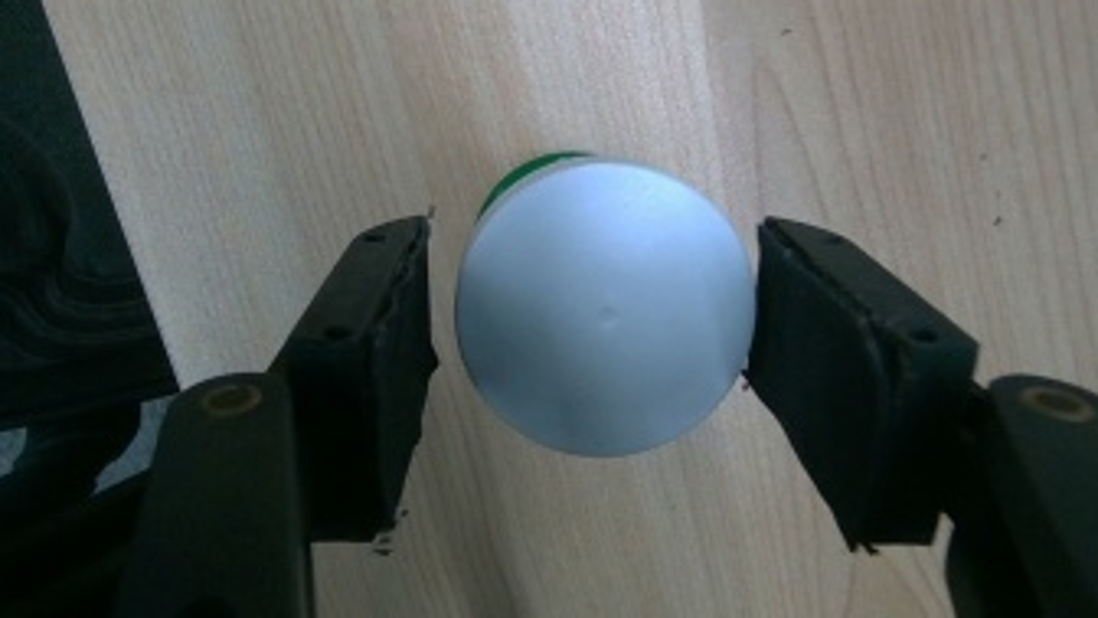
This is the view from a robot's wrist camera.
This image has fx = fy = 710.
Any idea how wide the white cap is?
About 3.7 cm across.
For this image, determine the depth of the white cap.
Roughly 8.5 cm.
